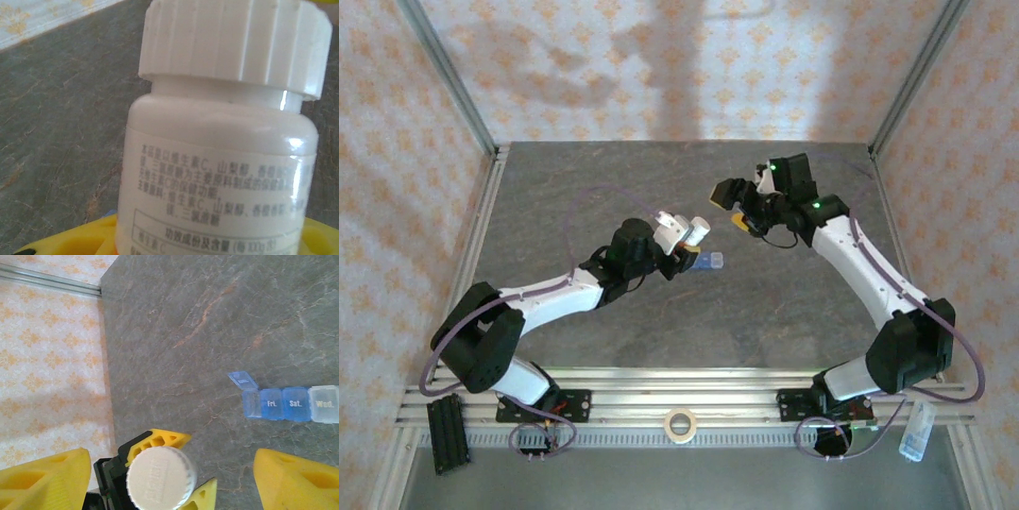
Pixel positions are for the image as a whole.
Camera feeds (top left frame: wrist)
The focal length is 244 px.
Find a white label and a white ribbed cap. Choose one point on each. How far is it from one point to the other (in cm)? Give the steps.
White label: pixel (216, 196), depth ≈ 4.9 cm
White ribbed cap: pixel (235, 34), depth ≈ 4.9 cm
Difference across the image ≈ 3.3 cm
Depth difference = 4.9 − 4.9 = 0.0 cm
Straight-line distance = √(difference across the image² + depth difference²) = √(3.3² + 0.0²) = 3.3 cm
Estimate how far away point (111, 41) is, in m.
0.441
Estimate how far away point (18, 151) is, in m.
0.287
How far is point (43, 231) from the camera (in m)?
0.231
